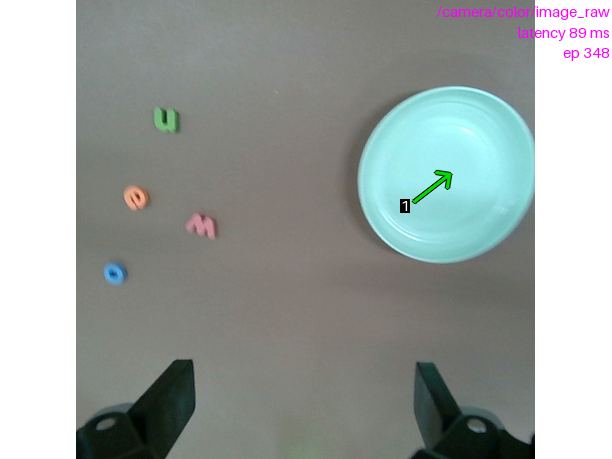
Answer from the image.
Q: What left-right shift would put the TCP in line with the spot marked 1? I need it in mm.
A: 150 millimeters right.
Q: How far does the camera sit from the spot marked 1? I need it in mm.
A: Approx. 439 millimeters.
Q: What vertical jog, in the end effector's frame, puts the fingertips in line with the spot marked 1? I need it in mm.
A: 98 millimeters up.
